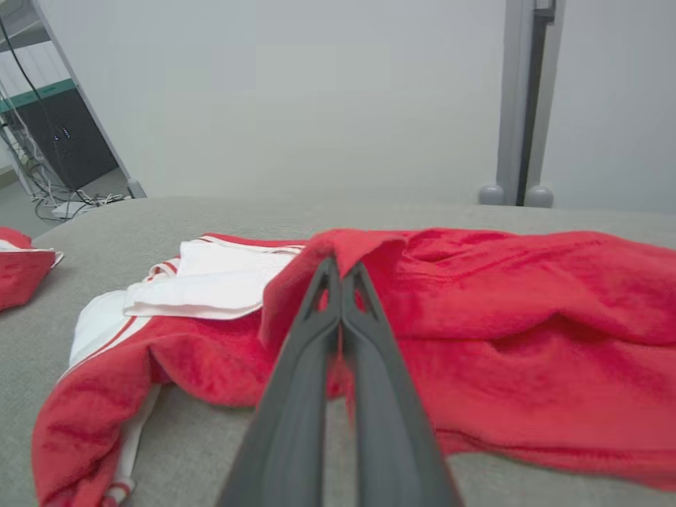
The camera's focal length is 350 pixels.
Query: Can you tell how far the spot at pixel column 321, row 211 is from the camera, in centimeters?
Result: Roughly 38.2 cm
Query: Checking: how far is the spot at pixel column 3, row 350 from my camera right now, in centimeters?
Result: Roughly 25.7 cm
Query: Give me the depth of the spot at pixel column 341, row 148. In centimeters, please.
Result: Roughly 64.4 cm
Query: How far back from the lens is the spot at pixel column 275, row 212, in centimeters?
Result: Roughly 40.3 cm
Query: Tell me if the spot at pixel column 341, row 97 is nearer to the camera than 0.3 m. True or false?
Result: False
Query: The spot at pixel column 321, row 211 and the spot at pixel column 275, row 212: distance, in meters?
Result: Roughly 0.058 m
